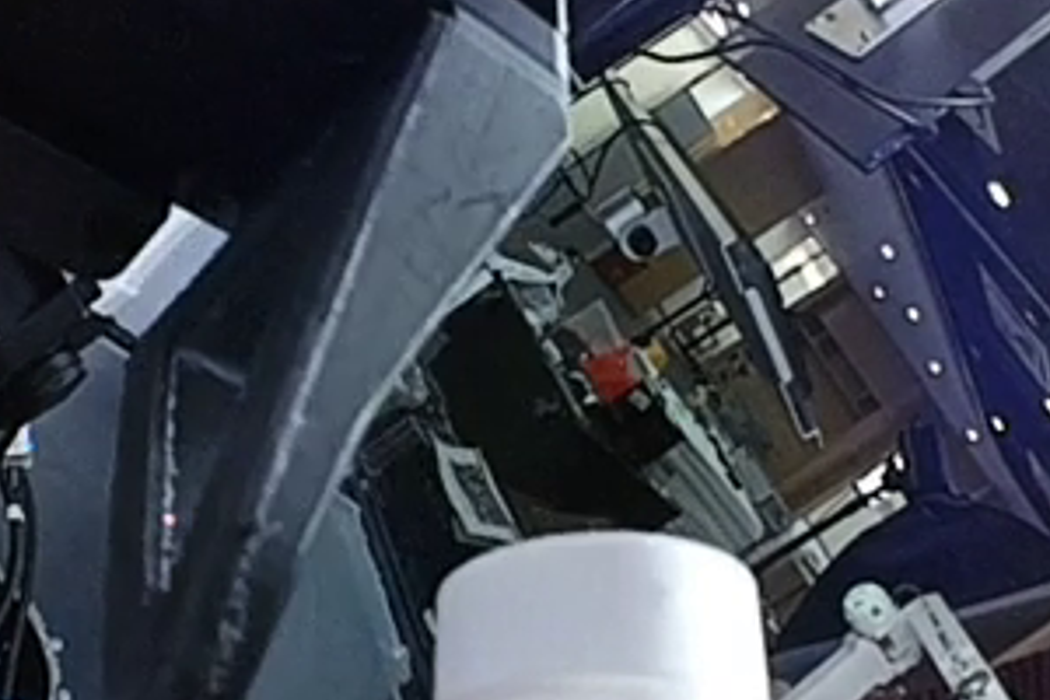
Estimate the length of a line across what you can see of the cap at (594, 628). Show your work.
True size ≈ 2.7 cm
Opposite edges: (437, 618), (762, 639)
Size in pixels = √((762 − 437)² + (639 − 618)²) = 326 px
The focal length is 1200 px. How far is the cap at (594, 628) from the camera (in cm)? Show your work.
Depth = focal length × true size / size in pixels = 1200 × 2.7 / 326 = 9.9 cm
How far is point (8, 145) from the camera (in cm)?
13.6
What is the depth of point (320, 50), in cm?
12.8
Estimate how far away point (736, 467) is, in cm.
465.6
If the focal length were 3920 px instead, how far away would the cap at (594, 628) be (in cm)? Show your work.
Depth = focal length × true size / size in pixels = 3920 × 2.7 / 326 = 32.5 cm
